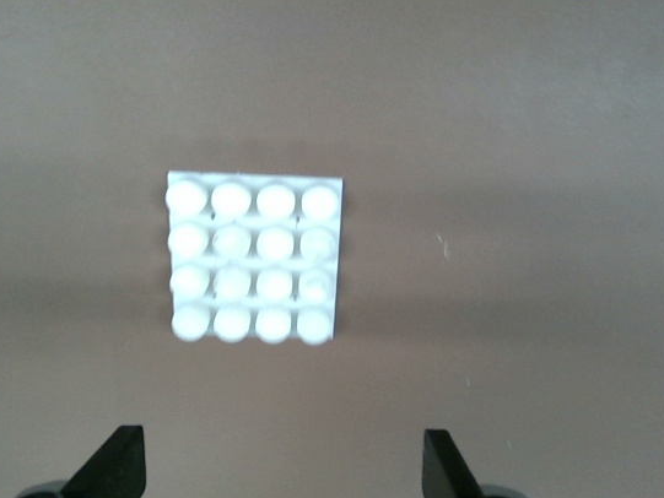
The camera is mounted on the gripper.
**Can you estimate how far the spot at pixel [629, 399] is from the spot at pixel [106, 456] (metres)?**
0.448 m.

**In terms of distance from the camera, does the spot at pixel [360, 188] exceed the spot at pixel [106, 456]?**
Yes.

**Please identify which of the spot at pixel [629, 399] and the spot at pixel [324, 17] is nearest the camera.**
The spot at pixel [324, 17].

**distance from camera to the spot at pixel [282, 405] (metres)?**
0.403 m.

